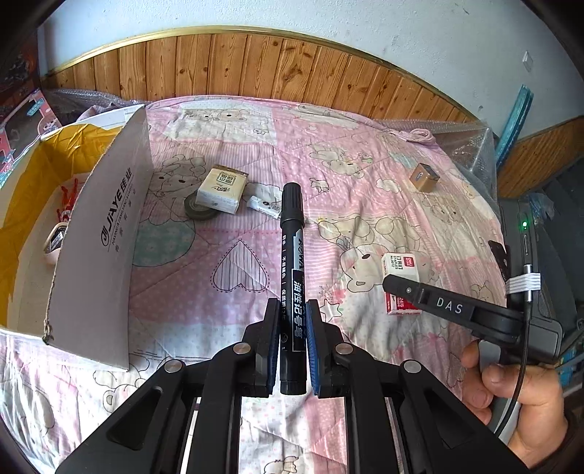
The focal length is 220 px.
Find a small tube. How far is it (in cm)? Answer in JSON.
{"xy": [263, 206], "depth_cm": 29.5}
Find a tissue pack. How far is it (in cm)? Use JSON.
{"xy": [222, 189], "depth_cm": 26.6}
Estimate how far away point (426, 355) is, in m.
0.221
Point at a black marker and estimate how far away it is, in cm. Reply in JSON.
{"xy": [291, 255], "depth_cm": 13.1}
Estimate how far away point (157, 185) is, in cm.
29.1
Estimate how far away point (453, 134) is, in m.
0.638
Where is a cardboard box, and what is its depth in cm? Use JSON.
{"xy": [106, 233], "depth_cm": 15.0}
